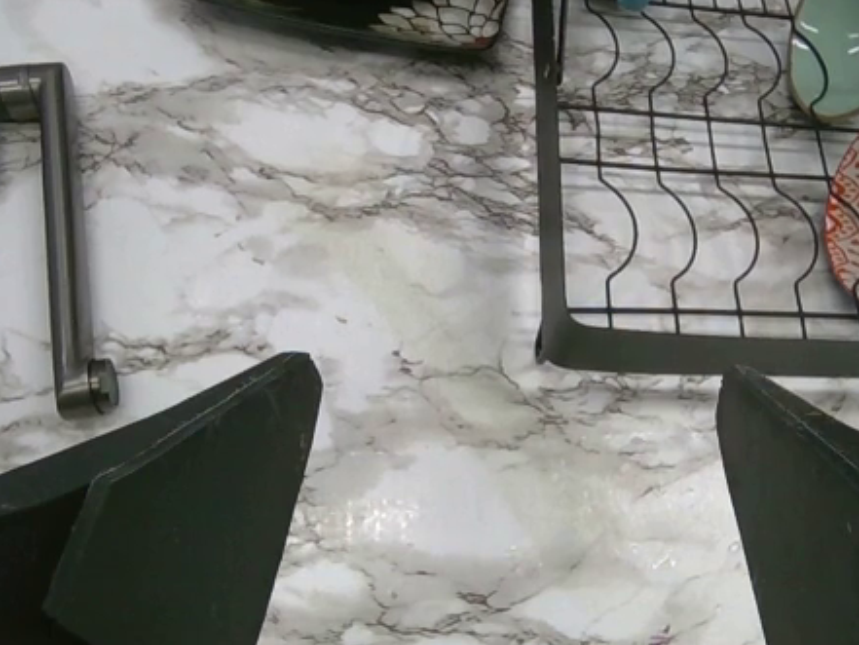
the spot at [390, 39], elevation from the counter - 0.8 in
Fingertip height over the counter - 9.0 in
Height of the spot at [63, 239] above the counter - 1.0 in
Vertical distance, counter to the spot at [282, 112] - 0.0 in
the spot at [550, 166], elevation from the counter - 2.2 in
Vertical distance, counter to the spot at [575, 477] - 0.0 in
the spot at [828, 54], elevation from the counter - 1.1 in
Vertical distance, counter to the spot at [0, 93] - 0.9 in
